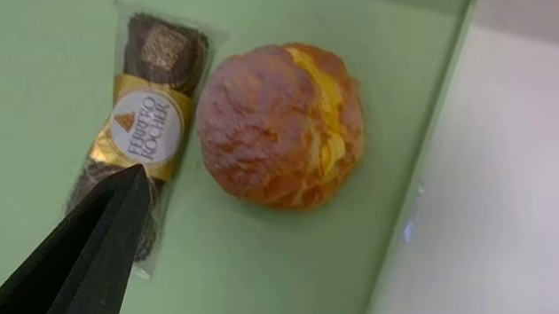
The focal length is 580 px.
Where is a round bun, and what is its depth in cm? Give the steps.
Position in the image: (278, 105)
Edge pixels: (197, 126), (364, 126)
Apparent span = 364 - 197 = 167 px
Real span ≈ 7.2 cm
Distance from the camera = focal length × real span / apparent span = 580 × 7.2 / 167 = 25.0 cm
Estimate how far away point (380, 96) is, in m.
0.287
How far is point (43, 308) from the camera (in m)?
0.083
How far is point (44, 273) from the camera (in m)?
0.085
